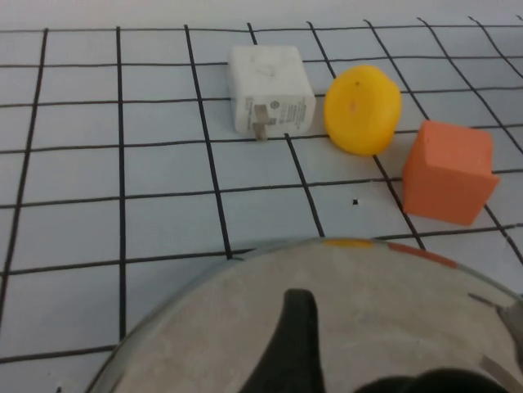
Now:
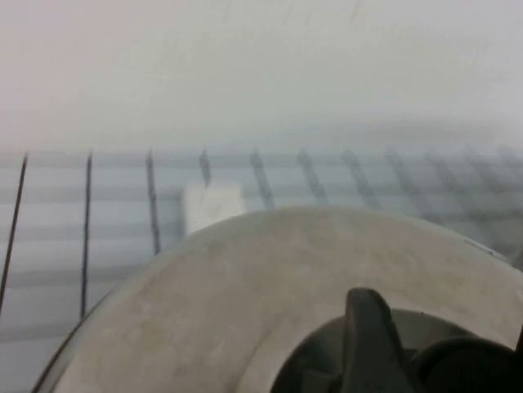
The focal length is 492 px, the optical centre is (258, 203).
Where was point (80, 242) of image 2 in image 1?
[113, 114]
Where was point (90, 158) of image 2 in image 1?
[118, 27]
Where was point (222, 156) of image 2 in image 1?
[273, 20]
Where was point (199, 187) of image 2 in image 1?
[249, 46]
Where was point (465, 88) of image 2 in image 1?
out of view
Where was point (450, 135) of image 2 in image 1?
out of view
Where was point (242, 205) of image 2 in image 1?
[303, 67]
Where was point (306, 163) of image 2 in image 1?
[374, 25]
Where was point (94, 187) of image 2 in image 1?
[125, 55]
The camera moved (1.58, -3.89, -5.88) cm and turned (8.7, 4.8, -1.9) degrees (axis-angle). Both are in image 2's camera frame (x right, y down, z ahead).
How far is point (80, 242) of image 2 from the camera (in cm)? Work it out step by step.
In image 1: (113, 114)
Lens distortion: small
Without the rotation = (113, 114) rotated by (-8.7, -4.8, 1.9) degrees = (72, 183)
Disparity in y = 183 - 242 = -59 px
Pixels from centre = 183 - 203 = -20 px
Depth = (focal length * move down - pixels from centre * move ahead) / disparity = (492 * (-3.89) - (-20) * (-5.88)) / (-59) = (-1913.88 - 117.6) / (-59) = -2031.48 / (-59) = 34.4 cm
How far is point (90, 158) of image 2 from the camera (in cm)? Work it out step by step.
In image 1: (118, 27)
Lens distortion: small
Without the rotation = (118, 27) rotated by (-8.7, -4.8, 1.9) degrees = (84, 99)
Disparity in y = 99 - 158 = -59 px
Pixels from centre = 99 - 203 = -104 px
Depth = (focal length * move down - pixels from centre * move ahead) / disparity = (492 * (-3.89) - (-104) * (-5.88)) / (-59) = (-1913.88 - 611.52) / (-59) = -2525.4 / (-59) = 42.8 cm
